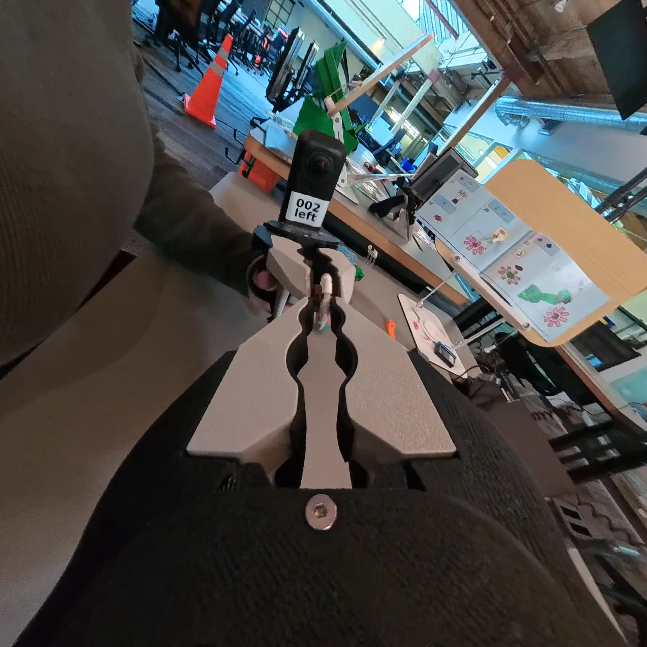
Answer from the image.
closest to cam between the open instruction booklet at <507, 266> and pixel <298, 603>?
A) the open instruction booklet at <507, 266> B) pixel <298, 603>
B
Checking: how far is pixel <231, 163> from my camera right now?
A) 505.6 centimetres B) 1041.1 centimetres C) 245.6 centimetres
C
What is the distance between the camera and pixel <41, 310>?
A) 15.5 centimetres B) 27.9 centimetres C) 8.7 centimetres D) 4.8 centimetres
A
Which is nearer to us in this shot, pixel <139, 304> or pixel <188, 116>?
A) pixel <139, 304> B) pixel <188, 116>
A
